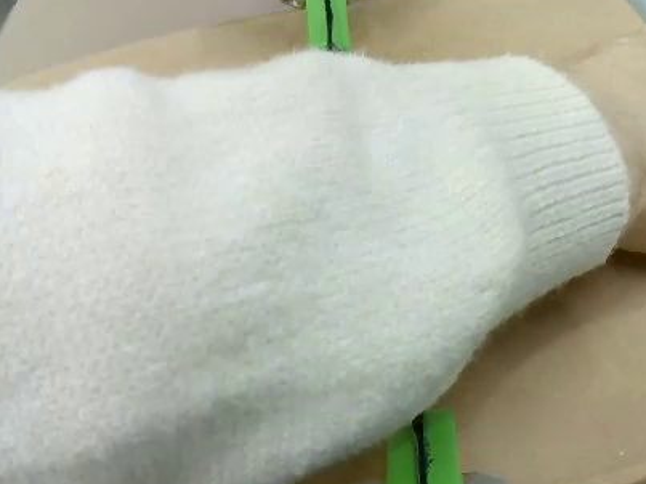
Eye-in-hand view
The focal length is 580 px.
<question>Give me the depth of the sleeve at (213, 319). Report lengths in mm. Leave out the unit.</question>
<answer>94</answer>
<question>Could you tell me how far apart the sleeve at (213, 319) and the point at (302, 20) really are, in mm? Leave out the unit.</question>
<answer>219</answer>
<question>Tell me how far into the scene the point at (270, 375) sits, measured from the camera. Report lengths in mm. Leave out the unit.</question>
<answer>99</answer>
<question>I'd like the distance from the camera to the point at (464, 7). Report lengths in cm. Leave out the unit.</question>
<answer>26.8</answer>
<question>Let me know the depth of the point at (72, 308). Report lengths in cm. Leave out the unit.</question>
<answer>8.6</answer>
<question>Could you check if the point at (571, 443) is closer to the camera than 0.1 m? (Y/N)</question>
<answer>N.</answer>
